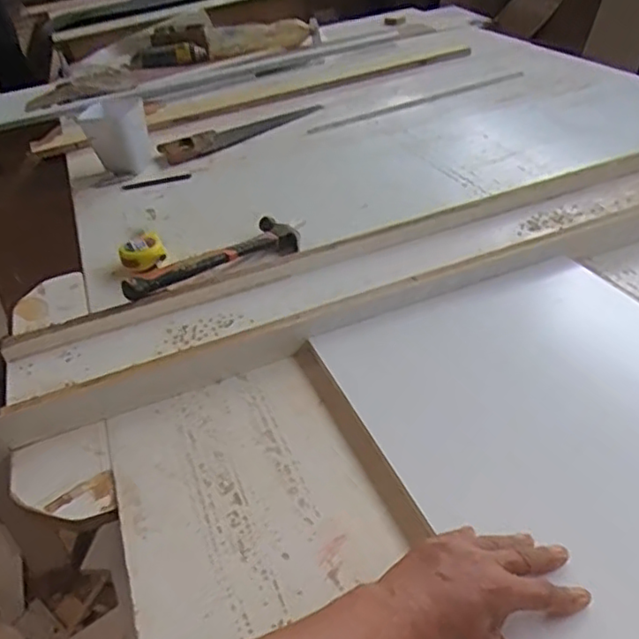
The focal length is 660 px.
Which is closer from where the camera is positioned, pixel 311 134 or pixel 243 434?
pixel 243 434

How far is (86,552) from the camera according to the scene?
1403 mm

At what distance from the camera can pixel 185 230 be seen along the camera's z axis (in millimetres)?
1151

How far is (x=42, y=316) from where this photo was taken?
956 millimetres

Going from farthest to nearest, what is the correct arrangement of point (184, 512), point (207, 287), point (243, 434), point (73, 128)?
point (73, 128) → point (207, 287) → point (243, 434) → point (184, 512)

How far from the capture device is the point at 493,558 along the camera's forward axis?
1.482 feet

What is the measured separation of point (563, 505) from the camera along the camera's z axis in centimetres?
62.3

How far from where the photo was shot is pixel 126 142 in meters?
1.28

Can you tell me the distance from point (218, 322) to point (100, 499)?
10.46 inches

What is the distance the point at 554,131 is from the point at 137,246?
82.3 cm

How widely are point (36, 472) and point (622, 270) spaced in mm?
717

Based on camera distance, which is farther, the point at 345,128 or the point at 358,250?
the point at 345,128

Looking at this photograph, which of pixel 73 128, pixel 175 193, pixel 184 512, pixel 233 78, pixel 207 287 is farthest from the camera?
pixel 233 78

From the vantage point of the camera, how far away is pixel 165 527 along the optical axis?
0.59 meters

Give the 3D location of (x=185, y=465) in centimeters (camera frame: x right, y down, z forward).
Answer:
(-13.1, 14.4, 64.6)

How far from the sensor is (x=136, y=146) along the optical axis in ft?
4.31

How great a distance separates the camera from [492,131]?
1263mm

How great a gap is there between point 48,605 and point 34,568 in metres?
0.08

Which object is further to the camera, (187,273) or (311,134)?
(311,134)

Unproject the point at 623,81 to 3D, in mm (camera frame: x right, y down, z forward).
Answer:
(641, -501, 1386)

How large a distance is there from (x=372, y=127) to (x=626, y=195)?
527mm

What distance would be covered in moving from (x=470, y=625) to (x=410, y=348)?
1.264 feet

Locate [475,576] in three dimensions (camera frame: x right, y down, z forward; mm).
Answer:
(102, 168, 429)
